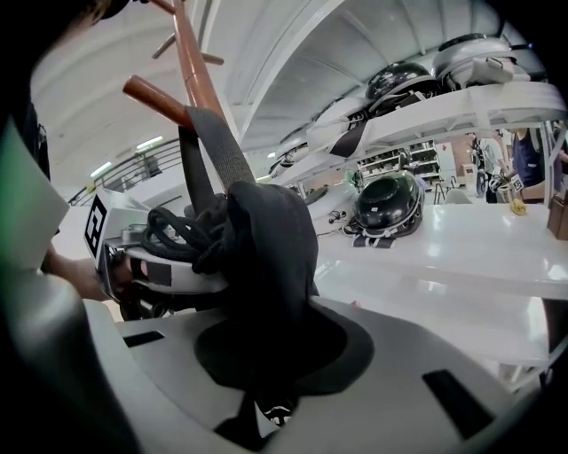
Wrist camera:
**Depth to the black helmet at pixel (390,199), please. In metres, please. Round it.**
The camera is 0.47 meters from the black helmet at pixel (390,199).

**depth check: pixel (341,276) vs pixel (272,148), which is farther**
Pixel (272,148) is further away.

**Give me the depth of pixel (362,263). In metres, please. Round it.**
About 0.49 meters.

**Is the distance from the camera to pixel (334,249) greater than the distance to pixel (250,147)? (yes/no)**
no

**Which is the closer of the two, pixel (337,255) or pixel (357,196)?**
The nearer one is pixel (337,255).

